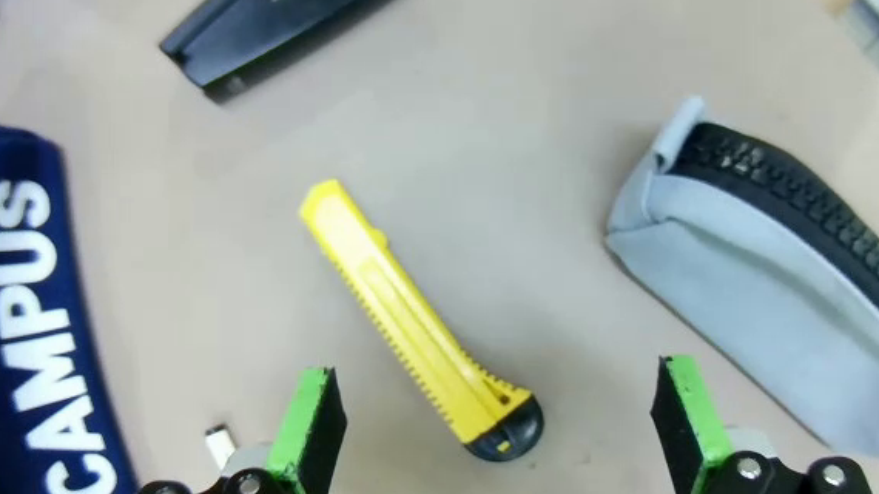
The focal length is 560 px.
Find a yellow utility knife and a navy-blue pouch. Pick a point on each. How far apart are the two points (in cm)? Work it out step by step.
Yellow utility knife: pixel (492, 416), depth: about 23.5 cm
Navy-blue pouch: pixel (54, 477), depth: about 18.2 cm
Difference in the image plane: about 19.1 cm
Depth difference = 23.5 - 18.2 = 5.3 cm
Straight-line distance = sqrt(difference in the image plane^2 + depth difference^2) = sqrt(19.1^2 + 5.3^2) = 19.8 cm
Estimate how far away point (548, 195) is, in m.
0.257
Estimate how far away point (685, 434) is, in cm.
10.8
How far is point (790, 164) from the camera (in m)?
0.180
